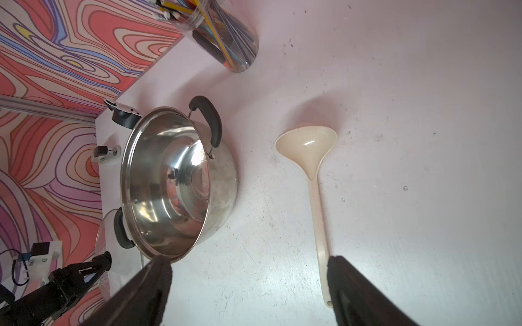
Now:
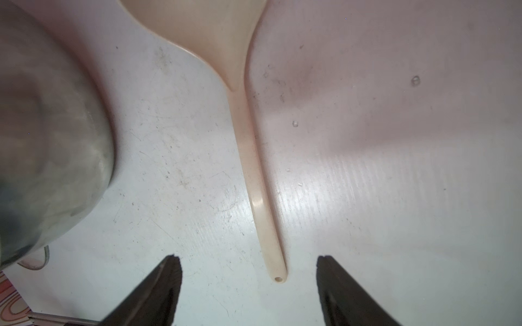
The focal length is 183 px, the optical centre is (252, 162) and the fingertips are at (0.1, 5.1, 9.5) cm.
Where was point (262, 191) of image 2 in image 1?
[323, 235]
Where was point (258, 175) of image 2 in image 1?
[321, 224]
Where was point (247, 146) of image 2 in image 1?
[316, 207]
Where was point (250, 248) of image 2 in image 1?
[311, 276]
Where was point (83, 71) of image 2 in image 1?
[232, 159]
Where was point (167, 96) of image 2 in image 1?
[273, 176]
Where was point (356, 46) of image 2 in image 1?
[374, 168]
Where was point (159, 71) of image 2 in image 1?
[271, 164]
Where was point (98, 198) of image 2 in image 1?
[217, 229]
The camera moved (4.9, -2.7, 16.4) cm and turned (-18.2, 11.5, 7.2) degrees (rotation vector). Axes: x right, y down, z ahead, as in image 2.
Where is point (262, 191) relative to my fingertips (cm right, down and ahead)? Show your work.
Same point in image 1: (323, 235)
Lens distortion: small, but non-square pixels can throw off triangulation
Depth by eye ≈ 17.1 cm
Right of the camera ≈ 1.0 cm
Down from the camera ≈ 2.5 cm
Offset = (right, down, depth) - fingertips = (1.0, 2.5, 17.1) - (0.1, 5.1, 9.5) = (0.9, -2.6, 7.6) cm
Is that point where the fingertips would close? no
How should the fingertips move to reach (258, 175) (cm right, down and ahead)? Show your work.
Same point in image 1: (321, 224)
Lens distortion: small, but non-square pixels can throw off triangulation
Depth by eye ≈ 16.8 cm
Right of the camera = (x - centre x) · depth / focal length = (258 - 252) · 16.8 / 183 = 0.6 cm
Down from the camera = (y - centre y) · depth / focal length = (175 - 162) · 16.8 / 183 = 1.2 cm
Offset = (right, down, depth) - fingertips = (0.6, 1.2, 16.8) - (0.1, 5.1, 9.5) = (0.5, -3.9, 7.3) cm
Is that point where the fingertips would close? no
